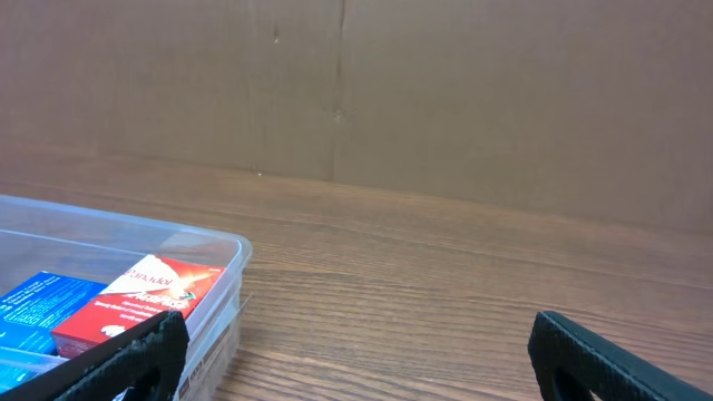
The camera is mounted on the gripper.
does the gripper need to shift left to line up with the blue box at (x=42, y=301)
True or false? true
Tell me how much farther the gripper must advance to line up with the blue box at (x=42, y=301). 15.4cm along the approach axis.
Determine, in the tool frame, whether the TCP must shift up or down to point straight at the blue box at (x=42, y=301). Go down.
